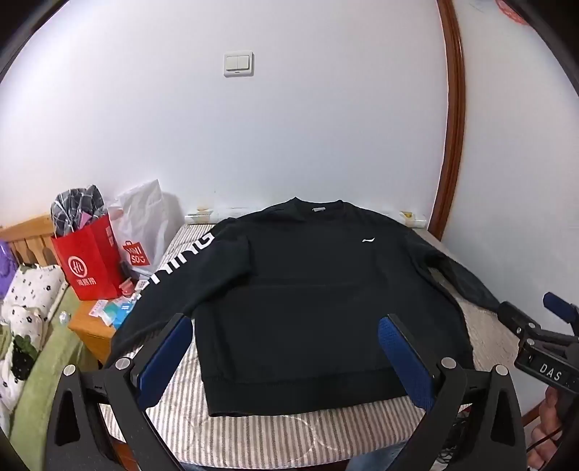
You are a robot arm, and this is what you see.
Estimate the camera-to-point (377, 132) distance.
Approximately 24.3 inches.

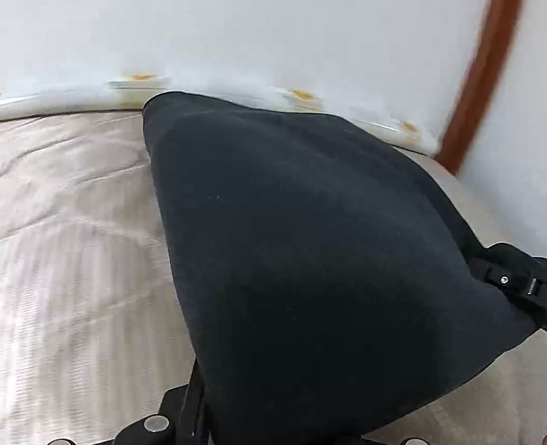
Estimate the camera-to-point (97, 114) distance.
Approximately 14.5 inches.

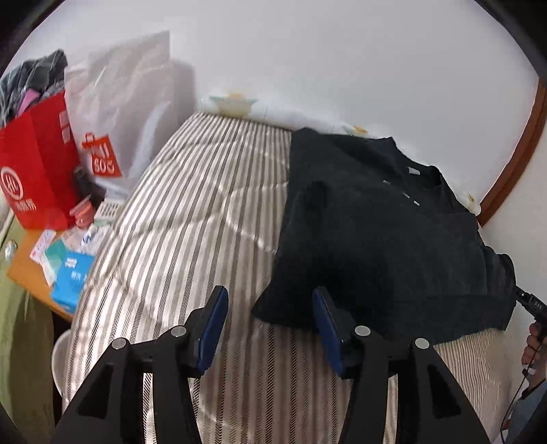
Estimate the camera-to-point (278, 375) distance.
Approximately 4.6 inches.

